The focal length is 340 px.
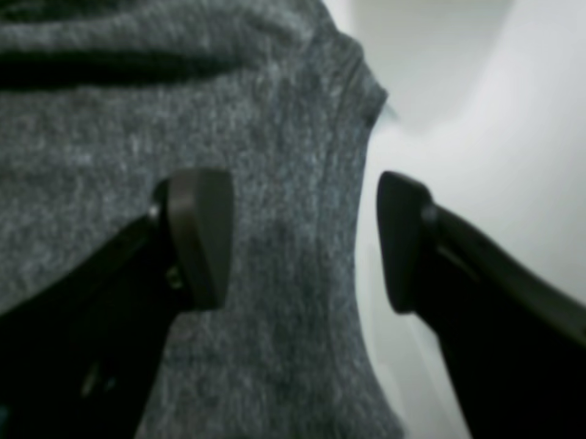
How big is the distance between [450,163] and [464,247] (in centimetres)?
11.0

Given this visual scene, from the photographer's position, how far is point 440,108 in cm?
16.7

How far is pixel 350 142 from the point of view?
0.139 metres

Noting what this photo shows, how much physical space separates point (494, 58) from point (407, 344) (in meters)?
0.158

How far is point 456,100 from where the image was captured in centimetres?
17.0

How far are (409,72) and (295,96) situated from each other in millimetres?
66

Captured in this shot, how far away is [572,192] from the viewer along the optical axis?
183mm

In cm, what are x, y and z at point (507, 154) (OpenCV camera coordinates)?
(11.5, -3.5, 17.4)

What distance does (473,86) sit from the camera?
0.172 meters

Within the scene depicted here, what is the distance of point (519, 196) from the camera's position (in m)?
0.174

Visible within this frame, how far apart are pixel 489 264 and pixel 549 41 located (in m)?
0.197

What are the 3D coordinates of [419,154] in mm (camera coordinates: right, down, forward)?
(62, -32, 163)

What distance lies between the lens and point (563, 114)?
0.608 feet

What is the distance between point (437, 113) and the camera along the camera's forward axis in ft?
0.547

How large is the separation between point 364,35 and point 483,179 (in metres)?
0.094

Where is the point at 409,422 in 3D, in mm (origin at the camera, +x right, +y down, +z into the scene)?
(54, 94, 152)

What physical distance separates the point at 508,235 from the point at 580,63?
0.118 m

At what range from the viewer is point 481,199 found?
16.8 cm
